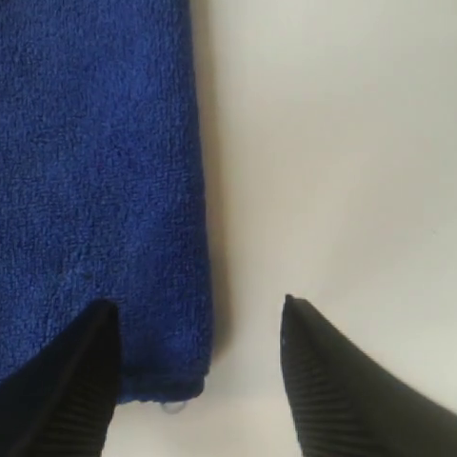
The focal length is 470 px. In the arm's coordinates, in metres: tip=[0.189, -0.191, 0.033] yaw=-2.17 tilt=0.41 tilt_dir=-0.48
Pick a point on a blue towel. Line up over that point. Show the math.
Blue towel: at (48, 180)
Spot straight below the gripper: (201, 320)
Gap right in the picture ≈ -0.047 m
Gap up in the picture ≈ 0.041 m
Picture right, in the arm's axes = (cos(yaw), sin(yaw)) = (cos(-2.17), sin(-2.17)) = (-0.564, -0.826)
Picture up, in the arm's axes = (-sin(yaw), cos(yaw)) = (0.826, -0.564)
Move = gap right × picture right + gap up × picture up = -0.047 × (-0.564, -0.826) + 0.041 × (0.826, -0.564) = (0.060, 0.016) m
Target = tip + move = (0.189, -0.191) + (0.060, 0.016) = (0.249, -0.175) m
Length of the move = √(0.060² + 0.016²) = 0.062 m
Lined up to begin with (within 0.02 m)? 0.062 ≥ 0.02, so no
